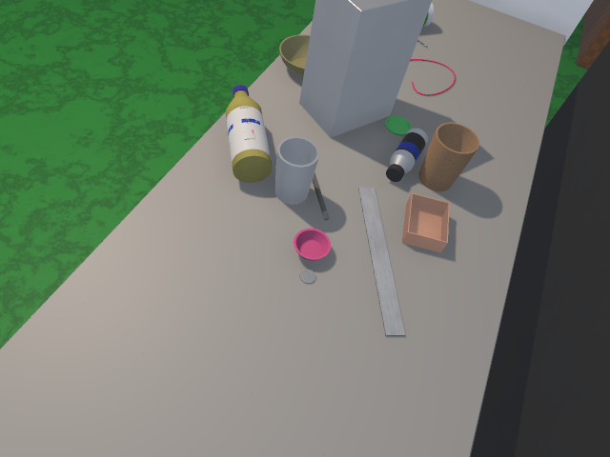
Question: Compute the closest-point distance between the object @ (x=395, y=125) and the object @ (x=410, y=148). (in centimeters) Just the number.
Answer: 1.3

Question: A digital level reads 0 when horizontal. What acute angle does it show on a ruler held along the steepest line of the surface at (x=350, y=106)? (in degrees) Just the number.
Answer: 90

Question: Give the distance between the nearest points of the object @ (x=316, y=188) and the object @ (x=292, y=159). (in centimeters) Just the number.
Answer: 1.2

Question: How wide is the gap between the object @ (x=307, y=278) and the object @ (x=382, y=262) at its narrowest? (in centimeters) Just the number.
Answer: 9.2

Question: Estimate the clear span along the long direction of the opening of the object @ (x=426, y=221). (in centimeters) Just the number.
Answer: 8.2

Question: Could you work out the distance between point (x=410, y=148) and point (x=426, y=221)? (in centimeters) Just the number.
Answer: 13.9

